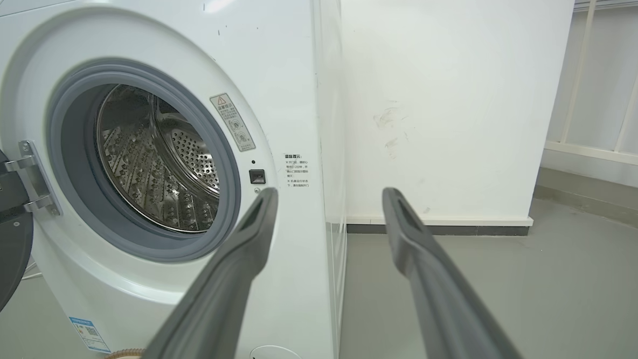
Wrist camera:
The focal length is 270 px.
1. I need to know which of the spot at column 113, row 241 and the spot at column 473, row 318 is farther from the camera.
Given the spot at column 113, row 241 and the spot at column 473, row 318, the farther one from the lens is the spot at column 113, row 241.
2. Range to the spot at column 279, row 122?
The z-distance from the camera to the spot at column 279, row 122 is 335 mm.
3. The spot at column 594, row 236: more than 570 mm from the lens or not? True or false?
true
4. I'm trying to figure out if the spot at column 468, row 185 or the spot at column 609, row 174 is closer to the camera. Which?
Of the spot at column 468, row 185 and the spot at column 609, row 174, the camera is closer to the spot at column 468, row 185.
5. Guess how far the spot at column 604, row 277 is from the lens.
The camera is separated from the spot at column 604, row 277 by 736 mm.
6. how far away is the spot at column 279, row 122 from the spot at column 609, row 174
The spot at column 279, row 122 lies at a distance from the spot at column 609, row 174 of about 1703 mm.
